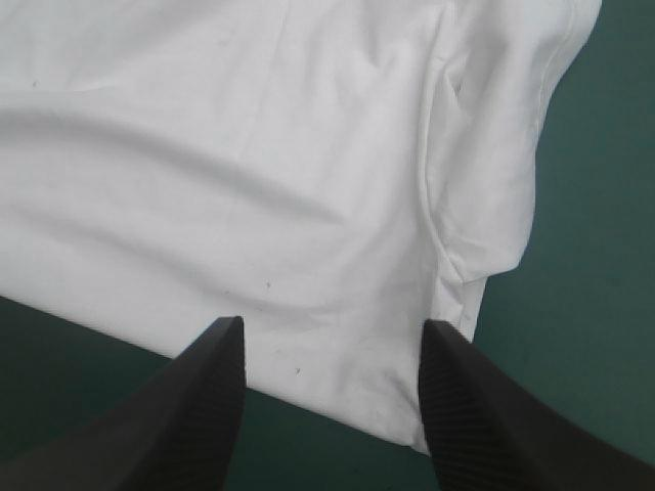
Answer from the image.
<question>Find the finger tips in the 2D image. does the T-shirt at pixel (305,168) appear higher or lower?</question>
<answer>Higher</answer>
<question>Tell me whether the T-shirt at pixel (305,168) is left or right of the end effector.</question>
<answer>Left</answer>
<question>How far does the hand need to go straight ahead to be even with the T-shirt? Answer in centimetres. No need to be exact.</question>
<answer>19 centimetres</answer>
